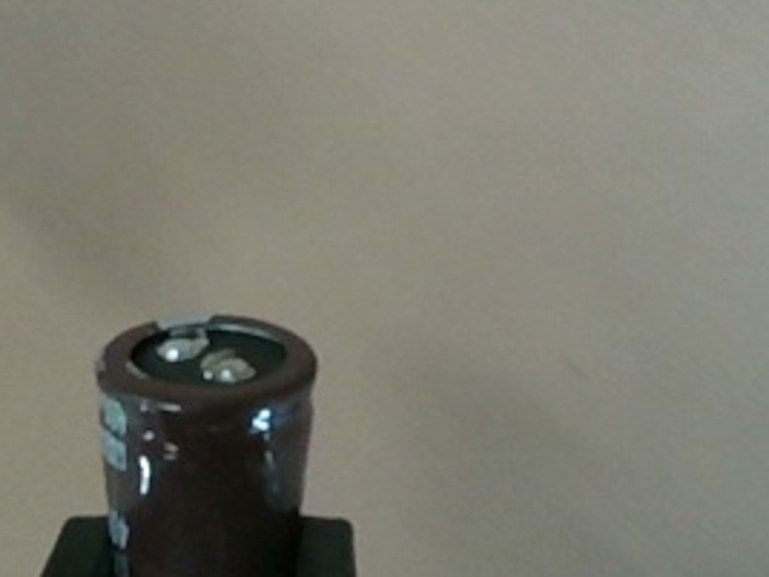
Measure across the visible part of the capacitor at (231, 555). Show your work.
Physical size ~ 2.4 cm
Endpoints: (116, 555), (296, 555)
Apparent size = 296 - 116 = 180 px
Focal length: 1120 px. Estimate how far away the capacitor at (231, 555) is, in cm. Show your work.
Depth = focal length * physical size / apparent size = 1120 * 2.4 / 180 = 14.9 cm
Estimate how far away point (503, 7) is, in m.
0.235
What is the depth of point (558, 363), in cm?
25.2
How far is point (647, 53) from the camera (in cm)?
23.1
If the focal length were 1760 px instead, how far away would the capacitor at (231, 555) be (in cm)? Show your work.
Depth = focal length * physical size / apparent size = 1760 * 2.4 / 180 = 23.5 cm
